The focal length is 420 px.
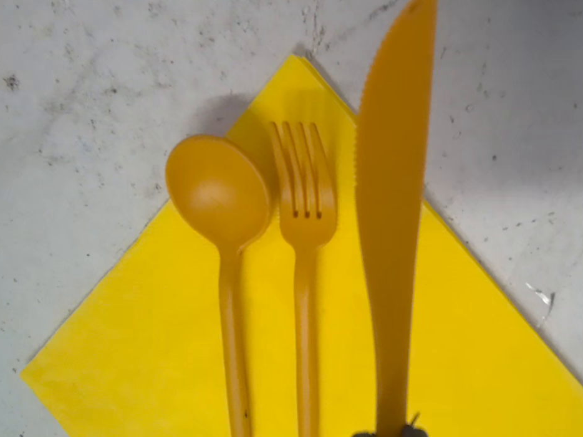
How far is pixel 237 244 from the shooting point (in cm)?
17.6

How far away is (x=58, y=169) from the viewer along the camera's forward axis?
209mm

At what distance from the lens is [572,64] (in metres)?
0.126

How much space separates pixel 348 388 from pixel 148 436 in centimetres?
10.3

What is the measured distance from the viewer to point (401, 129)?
0.075m

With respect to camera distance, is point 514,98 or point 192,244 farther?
point 192,244

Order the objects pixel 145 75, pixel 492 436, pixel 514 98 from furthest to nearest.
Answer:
pixel 145 75, pixel 492 436, pixel 514 98

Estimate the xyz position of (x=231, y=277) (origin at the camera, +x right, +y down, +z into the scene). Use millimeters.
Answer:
(-22, 22, 181)

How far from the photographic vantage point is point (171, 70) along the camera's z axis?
0.180 metres

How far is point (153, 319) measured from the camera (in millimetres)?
205

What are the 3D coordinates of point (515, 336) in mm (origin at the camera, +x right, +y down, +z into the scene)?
(86, 43, 149)

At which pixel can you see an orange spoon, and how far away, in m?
[218, 187], 0.164 m

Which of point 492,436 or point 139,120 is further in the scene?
point 139,120

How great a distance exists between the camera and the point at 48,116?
204 millimetres

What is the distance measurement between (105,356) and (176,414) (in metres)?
0.041

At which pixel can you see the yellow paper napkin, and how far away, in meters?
[494, 368], 0.154 meters

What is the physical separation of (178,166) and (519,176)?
0.410ft

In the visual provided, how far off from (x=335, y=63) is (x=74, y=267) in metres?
0.147

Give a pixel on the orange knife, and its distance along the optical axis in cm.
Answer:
(396, 212), 7.9 cm

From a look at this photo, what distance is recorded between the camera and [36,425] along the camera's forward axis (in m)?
0.247
